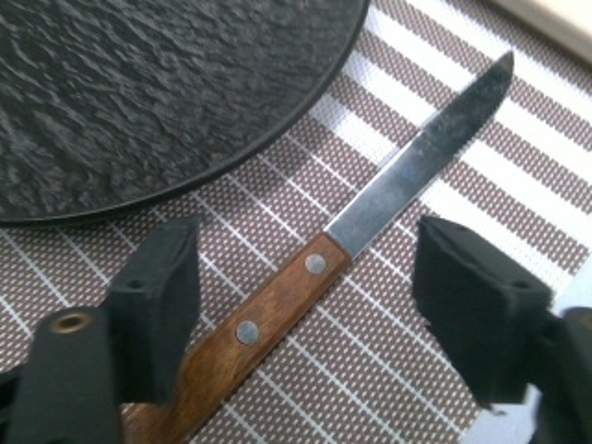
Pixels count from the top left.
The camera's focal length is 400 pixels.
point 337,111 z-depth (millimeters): 145
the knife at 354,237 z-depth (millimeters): 127
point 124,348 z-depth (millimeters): 67
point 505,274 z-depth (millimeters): 73
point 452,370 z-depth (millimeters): 119
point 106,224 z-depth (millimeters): 124
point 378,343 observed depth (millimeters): 120
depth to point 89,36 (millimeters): 135
